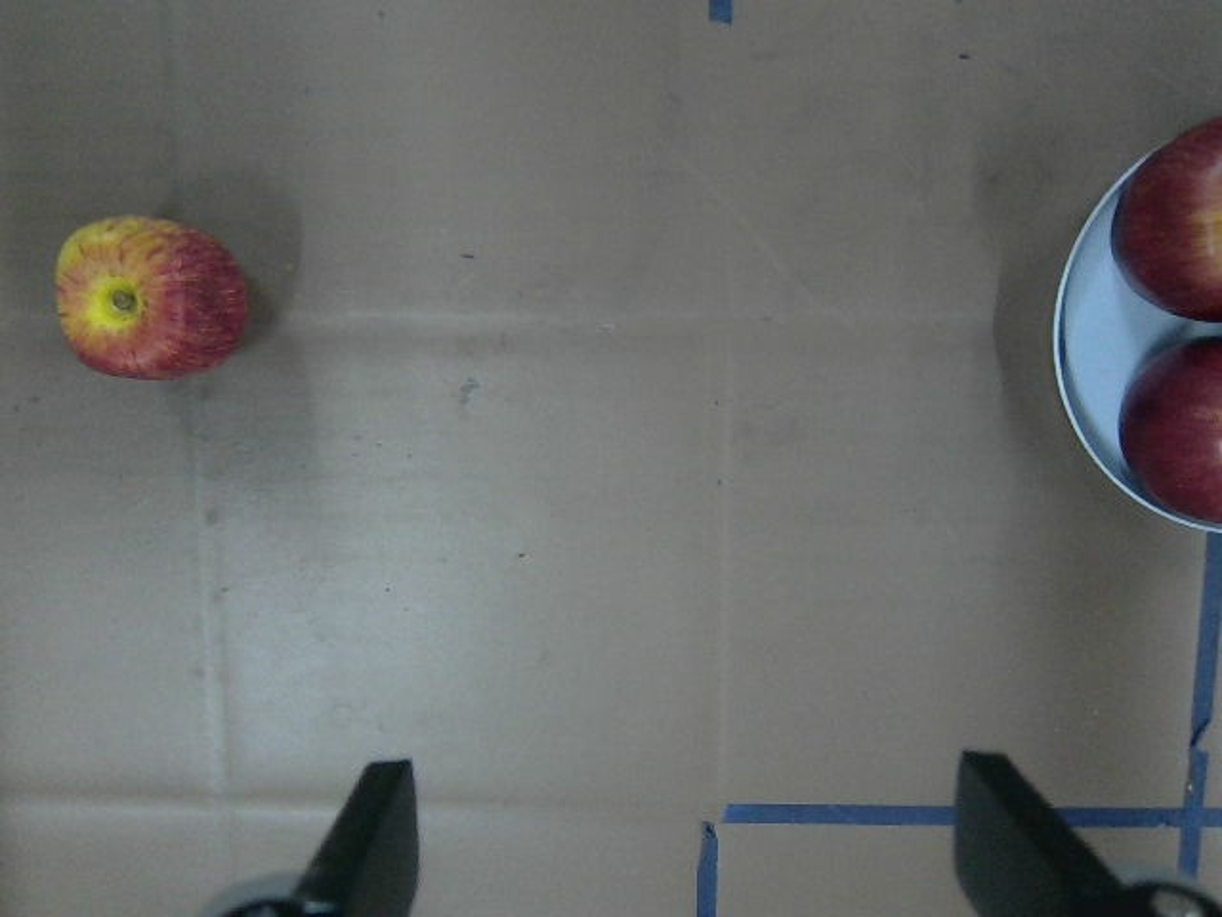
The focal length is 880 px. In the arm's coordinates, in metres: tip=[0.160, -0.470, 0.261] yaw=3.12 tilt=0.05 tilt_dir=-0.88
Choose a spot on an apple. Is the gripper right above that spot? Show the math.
Apple: at (149, 295)
Spot straight below the gripper: (660, 551)
Gap right in the image ≈ -0.202 m
Gap up in the image ≈ 0.115 m
Image right, in the arm's axes = (cos(yaw), sin(yaw)) = (cos(3.12), sin(3.12)) = (-1.000, 0.022)
Image up, in the arm's axes = (-sin(yaw), cos(yaw)) = (-0.022, -1.000)
Move = gap right · image right + gap up · image up = -0.202 · (-1.000, 0.022) + 0.115 · (-0.022, -1.000) = (0.199, -0.119) m
Goal = tip + move = (0.160, -0.470) + (0.199, -0.119) = (0.359, -0.589) m
Length of the move = √(0.199² + (-0.119)²) = 0.232 m
Lined up (within 0.02 m)? 0.232 ≥ 0.02, so no
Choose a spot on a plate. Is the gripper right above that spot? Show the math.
Plate: at (1104, 329)
Spot straight below the gripper: (660, 551)
Gap right in the image ≈ 0.200 m
Gap up in the image ≈ 0.099 m
Image right, in the arm's axes = (cos(yaw), sin(yaw)) = (cos(3.12), sin(3.12)) = (-1.000, 0.022)
Image up, in the arm's axes = (-sin(yaw), cos(yaw)) = (-0.022, -1.000)
Move = gap right · image right + gap up · image up = 0.200 · (-1.000, 0.022) + 0.099 · (-0.022, -1.000) = (-0.202, -0.095) m
Goal = tip + move = (0.160, -0.470) + (-0.202, -0.095) = (-0.042, -0.565) m
Length of the move = √((-0.202)² + (-0.095)²) = 0.223 m
Lined up (within 0.02 m)? 0.223 ≥ 0.02, so no
